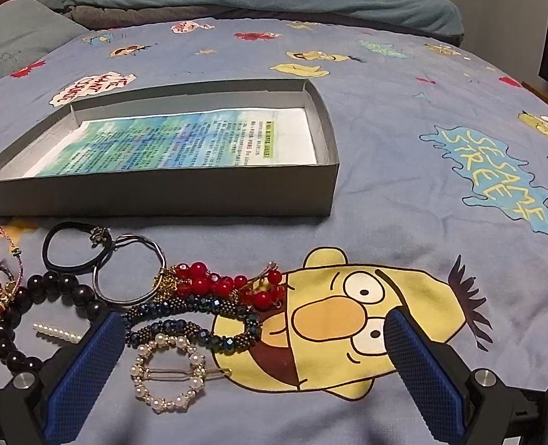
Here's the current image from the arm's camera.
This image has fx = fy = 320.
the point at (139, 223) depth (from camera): 19.6cm.
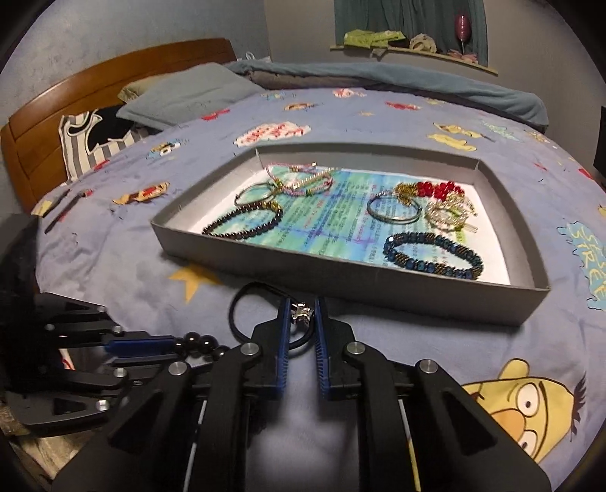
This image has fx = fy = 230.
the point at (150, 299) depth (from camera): 16.8cm.
